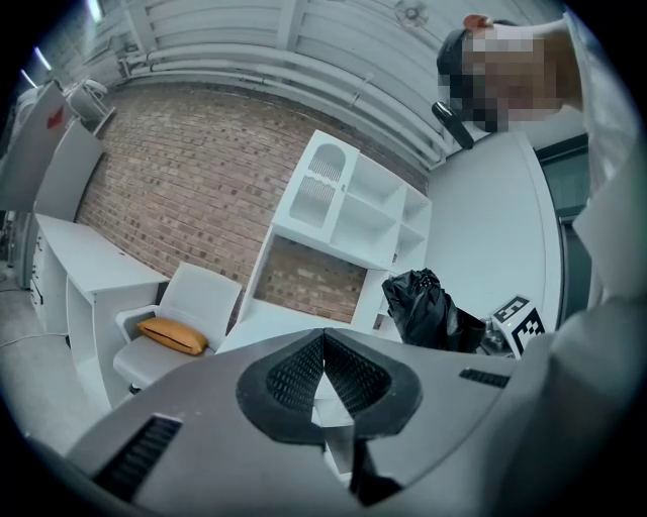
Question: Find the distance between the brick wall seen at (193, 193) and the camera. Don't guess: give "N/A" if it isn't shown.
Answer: 32.4in

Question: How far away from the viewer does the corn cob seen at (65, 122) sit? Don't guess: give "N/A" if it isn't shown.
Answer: N/A

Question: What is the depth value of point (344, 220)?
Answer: 41.3in

